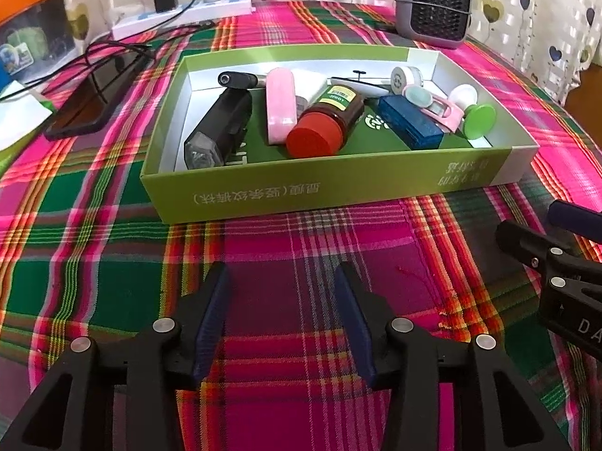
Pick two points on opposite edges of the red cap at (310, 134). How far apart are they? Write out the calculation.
Real span ≈ 3.0 cm
Edge pixels: (287, 136), (342, 132)
Span in pixels = √((342 - 287)² + (136 - 132)²) = 55 px
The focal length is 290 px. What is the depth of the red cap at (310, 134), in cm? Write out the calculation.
Depth = focal length · real span / span in pixels = 290 · 3.0 / 55 = 15.8 cm
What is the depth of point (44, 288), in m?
0.115
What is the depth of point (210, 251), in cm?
13.4
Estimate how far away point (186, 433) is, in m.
0.078
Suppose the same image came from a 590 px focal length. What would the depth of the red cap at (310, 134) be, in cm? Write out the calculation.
Depth = focal length · real span / span in pixels = 590 · 3.0 / 55 = 32.2 cm
